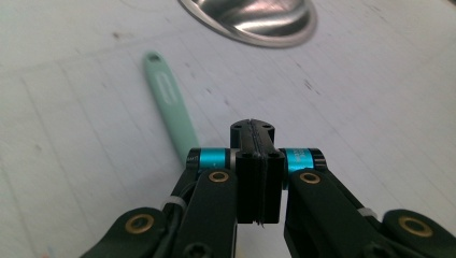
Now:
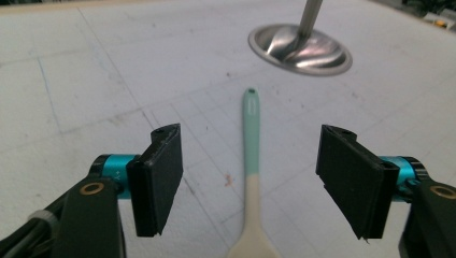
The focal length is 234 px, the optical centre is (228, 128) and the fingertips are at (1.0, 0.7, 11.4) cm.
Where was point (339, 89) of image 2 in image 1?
[288, 73]
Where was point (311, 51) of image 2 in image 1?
[262, 6]
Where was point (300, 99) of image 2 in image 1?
[226, 89]
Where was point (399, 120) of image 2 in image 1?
[357, 130]
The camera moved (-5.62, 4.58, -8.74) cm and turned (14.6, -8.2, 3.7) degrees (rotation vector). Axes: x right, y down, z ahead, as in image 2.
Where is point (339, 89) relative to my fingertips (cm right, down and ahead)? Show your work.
In image 1: (288, 73)
Lens distortion: small
With the camera's turn undone = (288, 73) rotated by (-14.6, 8.2, -3.7) degrees = (321, 128)
Parallax in y = 128 − 89 = 39 px
Pixels from centre = 128 − 128 = 0 px
Depth = (focal length × move down − pixels from centre × move ahead) ÷ parallax = (234 × 4.58 − 0 × (-8.74)) ÷ 39 = (1071.72 − 0) ÷ 39 = 1071.72 ÷ 39 = 27.5 cm
Right of the camera = (x − centre x) × depth ÷ focal length = (339 − 228) × 27.5 ÷ 234 = 13.0 cm
Down from the camera = (y − centre y) × depth ÷ focal length = (89 − 128) × 27.5 ÷ 234 = -4.6 cm
From the fingertips = (right, down, depth) − fingertips = (13.0, -4.6, 27.5) − (1.0, 0.7, 11.4) = (12.0, -5.3, 16.1) cm
Between the fingers? no
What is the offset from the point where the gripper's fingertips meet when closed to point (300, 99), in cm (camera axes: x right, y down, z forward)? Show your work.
In image 1: (226, 89)
Lens distortion: small
With the camera's turn undone = (226, 89) rotated by (-14.6, 8.2, -3.7) degrees = (259, 148)
Parallax in y = 148 − 99 = 49 px
Pixels from centre = 148 − 128 = 20 px
Depth = (focal length × move down − pixels from centre × move ahead) ÷ parallax = (234 × 4.58 − 20 × (-8.74)) ÷ 49 = (1071.72 − (-174.8)) ÷ 49 = 1246.52 ÷ 49 = 25.4 cm
Right of the camera = (x − centre x) × depth ÷ focal length = (300 − 228) × 25.4 ÷ 234 = 7.8 cm
Down from the camera = (y − centre y) × depth ÷ focal length = (99 − 128) × 25.4 ÷ 234 = -3.1 cm
From the fingertips = (right, down, depth) − fingertips = (7.8, -3.1, 25.4) − (1.0, 0.7, 11.4) = (6.8, -3.8, 14.0) cm
Between the fingers? no
